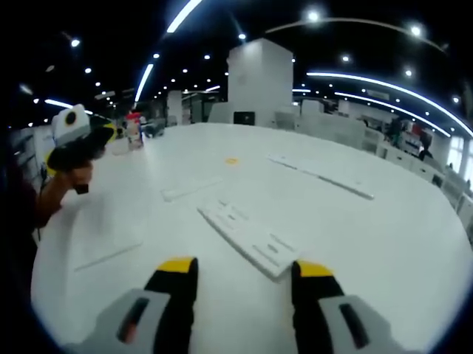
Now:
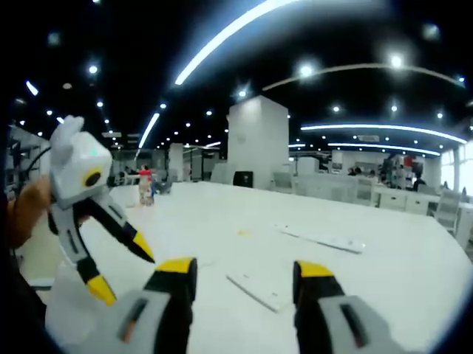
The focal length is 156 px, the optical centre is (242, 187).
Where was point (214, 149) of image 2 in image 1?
[214, 93]
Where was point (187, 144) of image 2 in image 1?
[185, 90]
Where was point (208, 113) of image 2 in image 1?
[206, 57]
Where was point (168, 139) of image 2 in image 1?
[165, 87]
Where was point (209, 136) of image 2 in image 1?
[208, 80]
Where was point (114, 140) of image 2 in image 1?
[108, 100]
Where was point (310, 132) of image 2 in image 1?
[316, 78]
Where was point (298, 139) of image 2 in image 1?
[303, 84]
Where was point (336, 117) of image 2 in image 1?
[345, 67]
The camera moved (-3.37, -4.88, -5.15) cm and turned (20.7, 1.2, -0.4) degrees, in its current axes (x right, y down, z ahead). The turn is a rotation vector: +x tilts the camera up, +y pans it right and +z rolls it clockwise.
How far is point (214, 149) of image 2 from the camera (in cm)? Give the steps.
In image 1: (214, 93)
Lens distortion: too large to triangulate
Estimated depth ≈ 492.0 cm
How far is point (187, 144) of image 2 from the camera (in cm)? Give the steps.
In image 1: (185, 90)
Lens distortion: too large to triangulate
Estimated depth ≈ 529.1 cm
